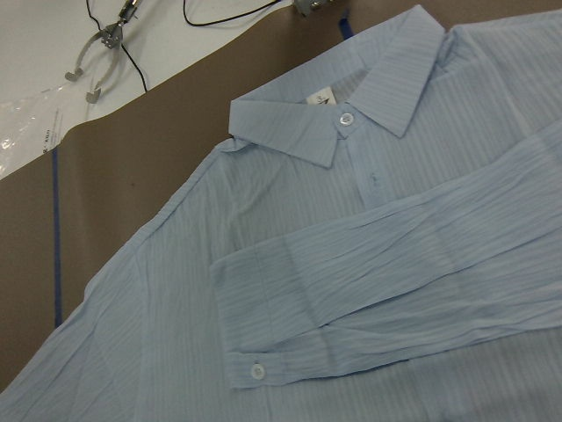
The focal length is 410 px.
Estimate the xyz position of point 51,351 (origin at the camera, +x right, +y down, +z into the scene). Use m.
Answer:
(-0.249, 0.153, 0.438)

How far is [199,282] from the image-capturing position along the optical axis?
0.386 meters

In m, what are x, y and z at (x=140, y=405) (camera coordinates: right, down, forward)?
(-0.130, 0.180, 0.372)

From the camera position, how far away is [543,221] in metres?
0.282

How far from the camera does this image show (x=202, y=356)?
0.361 meters

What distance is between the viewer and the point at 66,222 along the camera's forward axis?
1.604 ft

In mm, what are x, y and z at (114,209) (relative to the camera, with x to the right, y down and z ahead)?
(-191, 0, 462)

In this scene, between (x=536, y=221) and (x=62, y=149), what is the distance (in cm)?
53.6

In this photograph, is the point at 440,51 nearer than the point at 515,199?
No

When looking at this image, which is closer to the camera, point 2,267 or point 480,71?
point 480,71

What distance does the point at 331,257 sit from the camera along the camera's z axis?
1.111 ft

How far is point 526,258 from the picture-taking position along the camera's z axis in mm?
280

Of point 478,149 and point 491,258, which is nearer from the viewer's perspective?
point 491,258

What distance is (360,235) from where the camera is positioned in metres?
0.334

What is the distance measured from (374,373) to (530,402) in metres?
0.099

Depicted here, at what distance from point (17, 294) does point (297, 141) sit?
1.273 ft

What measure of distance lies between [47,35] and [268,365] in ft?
2.774

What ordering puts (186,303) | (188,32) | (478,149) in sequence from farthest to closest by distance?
(188,32) > (186,303) > (478,149)

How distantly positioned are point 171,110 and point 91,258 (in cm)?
19.1

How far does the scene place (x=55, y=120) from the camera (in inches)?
28.94

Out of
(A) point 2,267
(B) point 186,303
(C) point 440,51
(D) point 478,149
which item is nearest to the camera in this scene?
(D) point 478,149

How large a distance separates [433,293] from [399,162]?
11.0 centimetres

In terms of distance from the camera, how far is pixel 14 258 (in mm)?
510
